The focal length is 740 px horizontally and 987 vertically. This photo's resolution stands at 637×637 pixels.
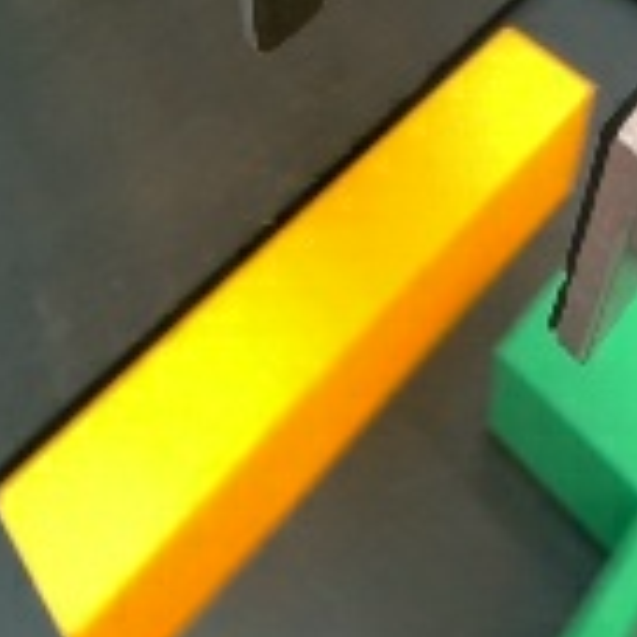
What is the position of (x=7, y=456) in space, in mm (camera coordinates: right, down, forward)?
(-92, 31, 225)

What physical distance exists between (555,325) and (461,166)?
0.310ft

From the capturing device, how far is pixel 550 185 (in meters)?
0.25

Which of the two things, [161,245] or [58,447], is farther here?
[161,245]

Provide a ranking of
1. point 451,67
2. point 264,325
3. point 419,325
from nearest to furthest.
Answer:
point 264,325
point 419,325
point 451,67

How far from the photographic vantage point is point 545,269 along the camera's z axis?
0.25m

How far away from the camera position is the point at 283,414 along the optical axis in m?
0.19

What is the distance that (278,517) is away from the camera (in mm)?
218

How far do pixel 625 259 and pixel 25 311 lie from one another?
17.5 centimetres

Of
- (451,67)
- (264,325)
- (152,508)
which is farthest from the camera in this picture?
(451,67)

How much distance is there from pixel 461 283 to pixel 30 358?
134 mm

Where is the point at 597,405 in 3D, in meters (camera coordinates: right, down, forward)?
(0.075, 0.017, 0.192)

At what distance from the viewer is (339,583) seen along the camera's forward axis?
20.8 cm

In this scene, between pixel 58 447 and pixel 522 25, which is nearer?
pixel 58 447

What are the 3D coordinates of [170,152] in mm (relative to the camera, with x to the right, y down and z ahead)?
(-48, -41, 245)

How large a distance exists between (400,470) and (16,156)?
5.30 inches

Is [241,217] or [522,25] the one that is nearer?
[241,217]

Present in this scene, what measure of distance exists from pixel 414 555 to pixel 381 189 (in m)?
0.08

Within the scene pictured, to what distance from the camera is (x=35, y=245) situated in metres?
0.23

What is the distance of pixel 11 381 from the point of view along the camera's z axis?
0.23 metres

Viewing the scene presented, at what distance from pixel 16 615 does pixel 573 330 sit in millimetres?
164

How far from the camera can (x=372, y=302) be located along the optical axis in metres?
0.21

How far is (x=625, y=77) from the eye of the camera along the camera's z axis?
11.66 inches
